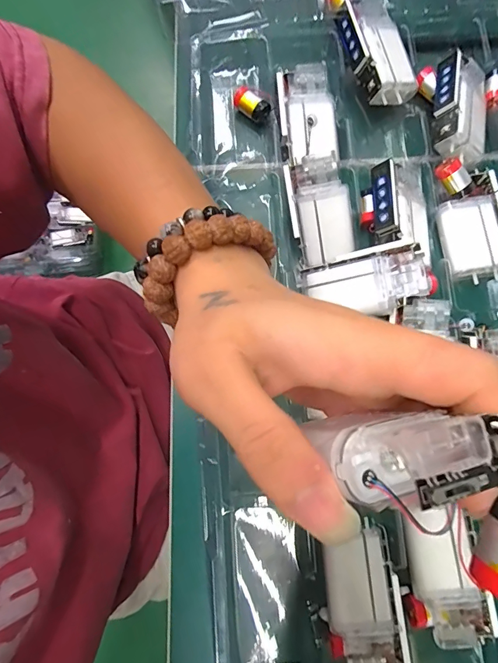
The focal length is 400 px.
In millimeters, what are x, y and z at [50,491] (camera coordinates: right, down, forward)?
(-143, 115, 290)

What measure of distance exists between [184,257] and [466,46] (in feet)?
1.06

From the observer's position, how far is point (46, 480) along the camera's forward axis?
0.29 metres

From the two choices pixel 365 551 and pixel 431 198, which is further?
pixel 431 198

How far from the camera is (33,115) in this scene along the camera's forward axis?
215 mm

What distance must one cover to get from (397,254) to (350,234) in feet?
0.17

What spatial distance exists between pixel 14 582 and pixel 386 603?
224mm

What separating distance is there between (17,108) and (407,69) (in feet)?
0.86

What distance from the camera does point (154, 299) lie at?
181mm

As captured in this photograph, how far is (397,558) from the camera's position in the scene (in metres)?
0.25

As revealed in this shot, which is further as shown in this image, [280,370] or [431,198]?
[431,198]

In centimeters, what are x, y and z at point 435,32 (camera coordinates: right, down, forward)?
(14.9, -23.9, 31.5)

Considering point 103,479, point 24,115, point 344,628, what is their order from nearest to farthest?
point 24,115
point 344,628
point 103,479

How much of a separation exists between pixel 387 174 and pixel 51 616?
0.39 metres

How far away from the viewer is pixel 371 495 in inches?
4.41

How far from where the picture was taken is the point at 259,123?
0.32 m

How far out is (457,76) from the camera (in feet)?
0.93

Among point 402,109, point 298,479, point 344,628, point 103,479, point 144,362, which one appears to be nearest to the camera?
point 298,479

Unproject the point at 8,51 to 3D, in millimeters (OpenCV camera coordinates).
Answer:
(-128, -149, 211)

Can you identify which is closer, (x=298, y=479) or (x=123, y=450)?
(x=298, y=479)

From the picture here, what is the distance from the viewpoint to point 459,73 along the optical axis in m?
0.28

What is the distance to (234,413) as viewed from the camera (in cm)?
11.8

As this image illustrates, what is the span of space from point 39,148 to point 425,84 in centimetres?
28.4
